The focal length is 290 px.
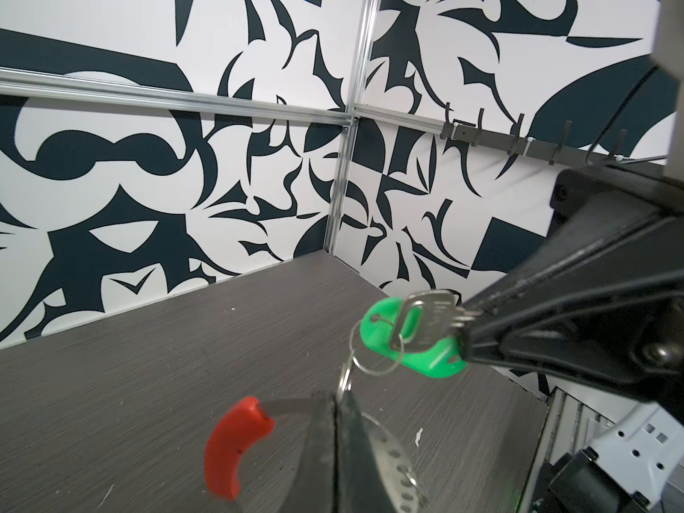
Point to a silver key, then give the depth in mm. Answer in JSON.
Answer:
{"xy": [424, 319], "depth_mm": 99}

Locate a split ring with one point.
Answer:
[375, 357]

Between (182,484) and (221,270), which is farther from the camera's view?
(221,270)

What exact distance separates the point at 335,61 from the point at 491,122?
43.2cm

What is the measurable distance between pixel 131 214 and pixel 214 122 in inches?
9.88

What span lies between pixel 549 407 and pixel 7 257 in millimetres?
1051

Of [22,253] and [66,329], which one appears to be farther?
[66,329]

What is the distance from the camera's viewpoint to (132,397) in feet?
1.517

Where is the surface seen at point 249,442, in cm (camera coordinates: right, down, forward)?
(-2.8, 5.2, 8.7)

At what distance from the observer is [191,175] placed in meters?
0.624

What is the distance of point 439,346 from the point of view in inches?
4.22

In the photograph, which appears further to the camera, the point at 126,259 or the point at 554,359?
the point at 126,259

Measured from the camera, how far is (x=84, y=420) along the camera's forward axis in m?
0.424

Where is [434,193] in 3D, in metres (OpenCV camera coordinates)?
(0.244, -0.157, 0.762)

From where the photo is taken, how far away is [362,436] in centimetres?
7.4

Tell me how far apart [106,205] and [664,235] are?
28.21 inches

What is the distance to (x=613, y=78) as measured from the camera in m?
0.498

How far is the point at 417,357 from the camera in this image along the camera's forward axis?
107 mm

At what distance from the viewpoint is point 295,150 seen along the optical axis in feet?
2.608
